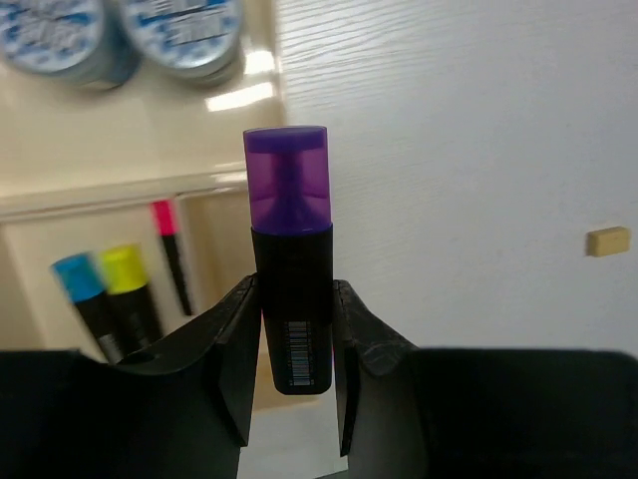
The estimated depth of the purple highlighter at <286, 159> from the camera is 116mm.
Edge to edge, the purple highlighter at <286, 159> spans 25mm.
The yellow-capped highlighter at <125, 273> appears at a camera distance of 299mm.
